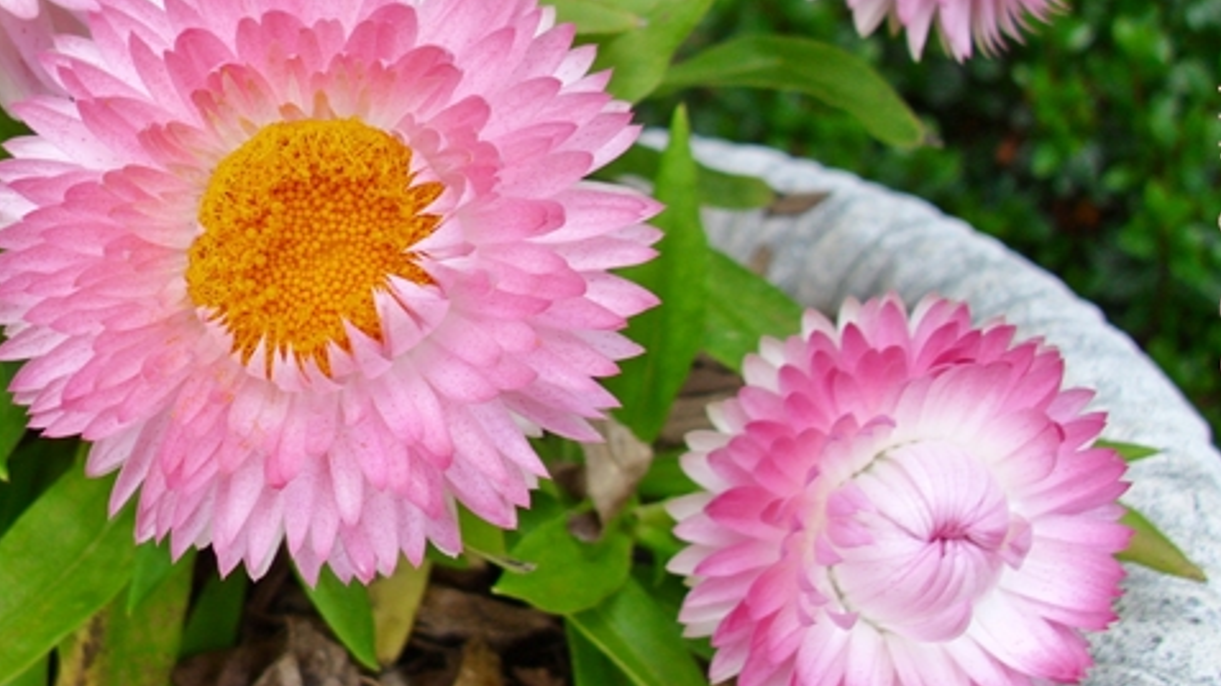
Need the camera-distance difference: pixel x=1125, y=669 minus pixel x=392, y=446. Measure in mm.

50 millimetres.

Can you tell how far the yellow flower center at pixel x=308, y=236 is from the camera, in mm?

233 millimetres.

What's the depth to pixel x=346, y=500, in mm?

235 millimetres.

